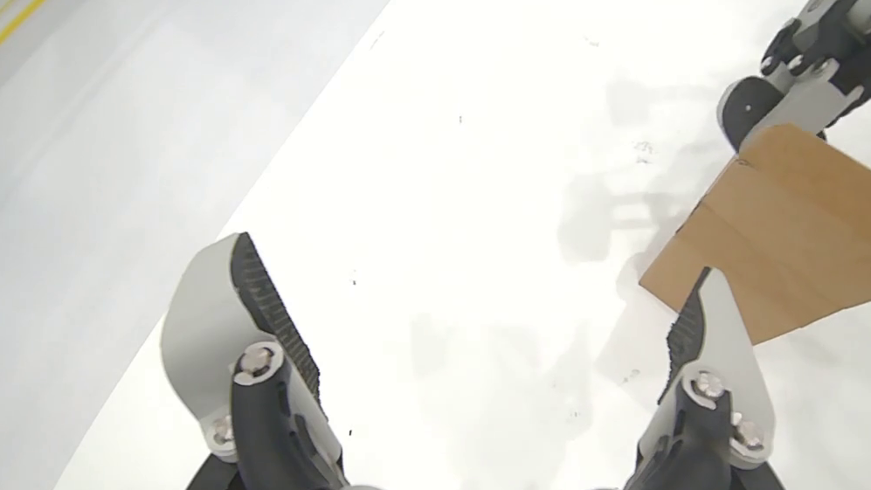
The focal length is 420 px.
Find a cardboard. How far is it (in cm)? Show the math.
Position in the image: (811, 234)
Edges: (710, 188), (861, 303)
Apparent size = √((861 − 710)² + (303 − 188)²) = 190 px
True size ≈ 8.8 cm
Distance from the camera = focal length × true size / apparent size = 420 × 8.8 / 190 = 19.5 cm
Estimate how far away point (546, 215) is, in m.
0.34
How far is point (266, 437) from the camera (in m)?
0.07
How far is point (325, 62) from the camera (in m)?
1.42
